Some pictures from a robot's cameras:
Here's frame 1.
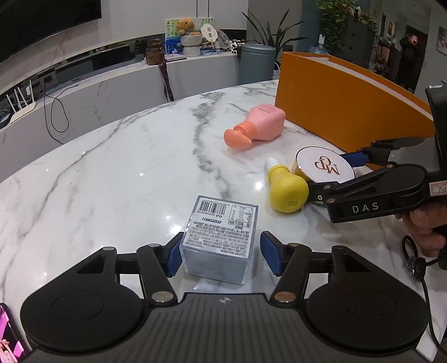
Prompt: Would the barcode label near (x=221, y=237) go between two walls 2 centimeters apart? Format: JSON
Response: {"estimate": false}

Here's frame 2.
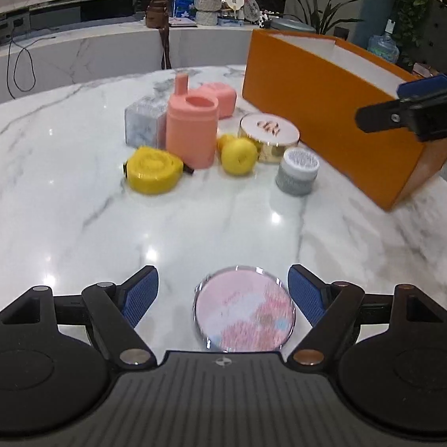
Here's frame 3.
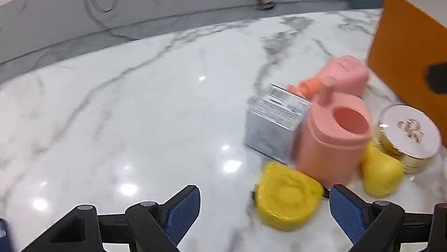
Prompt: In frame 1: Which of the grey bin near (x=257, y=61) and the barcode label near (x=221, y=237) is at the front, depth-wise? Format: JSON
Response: {"estimate": "barcode label"}

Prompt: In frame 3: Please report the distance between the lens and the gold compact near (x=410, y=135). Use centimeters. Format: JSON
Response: {"estimate_cm": 26}

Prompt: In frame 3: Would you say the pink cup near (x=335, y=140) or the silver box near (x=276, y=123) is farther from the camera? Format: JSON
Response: {"estimate": "silver box"}

